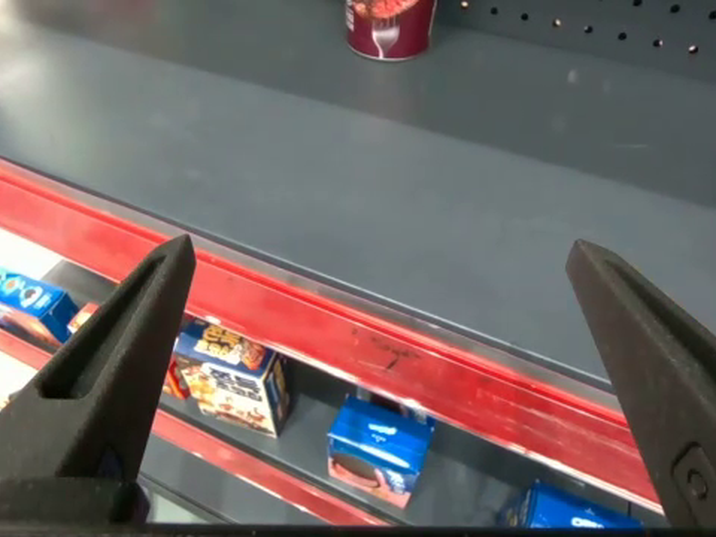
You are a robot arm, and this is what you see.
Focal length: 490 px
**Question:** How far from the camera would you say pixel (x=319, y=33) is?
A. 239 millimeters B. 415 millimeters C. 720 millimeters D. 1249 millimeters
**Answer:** B.

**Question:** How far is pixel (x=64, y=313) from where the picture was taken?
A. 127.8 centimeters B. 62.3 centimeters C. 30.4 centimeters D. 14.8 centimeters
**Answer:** B.

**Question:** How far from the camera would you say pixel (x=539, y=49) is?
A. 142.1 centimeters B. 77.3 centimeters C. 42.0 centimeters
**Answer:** C.

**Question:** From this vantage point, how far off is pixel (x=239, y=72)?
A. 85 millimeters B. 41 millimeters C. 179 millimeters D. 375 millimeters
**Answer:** D.

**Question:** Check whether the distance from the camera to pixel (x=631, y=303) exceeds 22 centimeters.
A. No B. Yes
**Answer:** A.

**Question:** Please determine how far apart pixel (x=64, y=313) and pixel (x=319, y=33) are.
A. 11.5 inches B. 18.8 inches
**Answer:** B.

